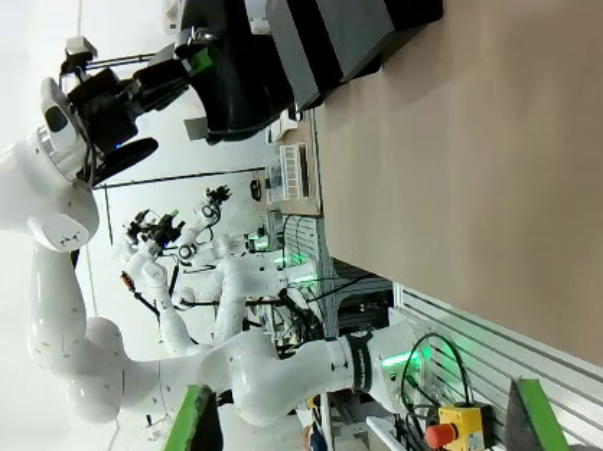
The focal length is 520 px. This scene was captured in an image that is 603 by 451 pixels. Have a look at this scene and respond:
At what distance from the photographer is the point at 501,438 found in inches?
28.95

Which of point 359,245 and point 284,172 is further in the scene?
point 284,172

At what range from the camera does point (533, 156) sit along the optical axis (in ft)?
1.328

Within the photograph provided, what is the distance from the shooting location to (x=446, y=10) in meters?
0.527

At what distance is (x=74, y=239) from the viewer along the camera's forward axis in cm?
63.6

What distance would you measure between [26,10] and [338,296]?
4987mm

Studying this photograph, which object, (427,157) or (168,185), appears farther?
(168,185)

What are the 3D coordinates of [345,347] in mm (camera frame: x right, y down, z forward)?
(87, 247, 1032)

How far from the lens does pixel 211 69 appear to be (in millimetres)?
591

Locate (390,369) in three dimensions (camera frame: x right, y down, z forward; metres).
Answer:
(0.176, 0.289, 1.012)

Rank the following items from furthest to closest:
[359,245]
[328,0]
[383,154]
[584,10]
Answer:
[359,245], [383,154], [328,0], [584,10]

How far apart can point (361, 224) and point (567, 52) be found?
2.024 feet

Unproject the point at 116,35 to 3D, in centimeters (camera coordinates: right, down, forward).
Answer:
(-201.5, -205.1, 515.7)

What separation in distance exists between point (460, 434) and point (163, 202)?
4.750 m

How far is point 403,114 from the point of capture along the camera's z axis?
69.1 centimetres

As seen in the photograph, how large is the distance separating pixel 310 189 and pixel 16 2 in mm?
4800

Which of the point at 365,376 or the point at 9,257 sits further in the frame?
the point at 9,257

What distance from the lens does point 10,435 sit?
4.497 metres

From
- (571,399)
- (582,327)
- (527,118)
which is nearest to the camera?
(582,327)

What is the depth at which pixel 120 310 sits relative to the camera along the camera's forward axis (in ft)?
16.463

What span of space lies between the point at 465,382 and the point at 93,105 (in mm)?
719

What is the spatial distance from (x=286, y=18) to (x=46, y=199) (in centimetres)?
58.4

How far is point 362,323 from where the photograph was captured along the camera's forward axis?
217.9 centimetres
